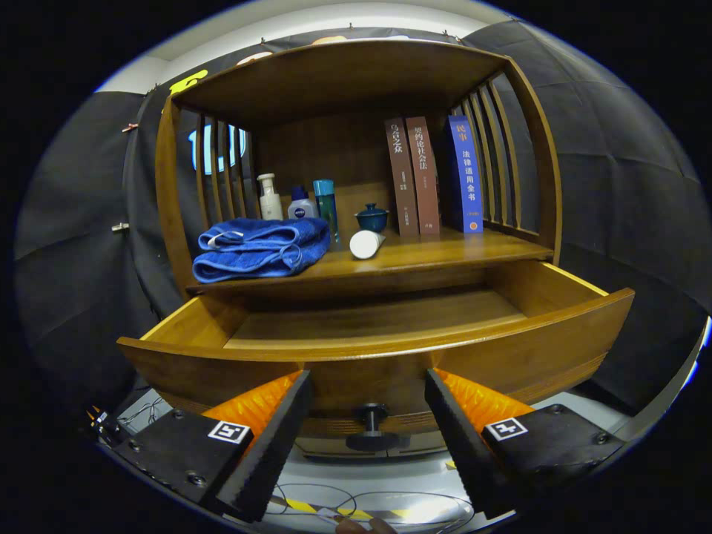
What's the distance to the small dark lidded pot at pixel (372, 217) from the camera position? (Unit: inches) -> Looks like 18.8 in.
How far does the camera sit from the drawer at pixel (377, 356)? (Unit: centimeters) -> It's roughly 12.7 cm from the lens.
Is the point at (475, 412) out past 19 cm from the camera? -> No
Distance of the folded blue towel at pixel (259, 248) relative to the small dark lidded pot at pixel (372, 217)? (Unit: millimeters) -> ~261 mm
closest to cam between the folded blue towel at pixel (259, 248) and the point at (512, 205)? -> The folded blue towel at pixel (259, 248) is nearer.
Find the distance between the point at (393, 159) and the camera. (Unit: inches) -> 15.9 in or so.
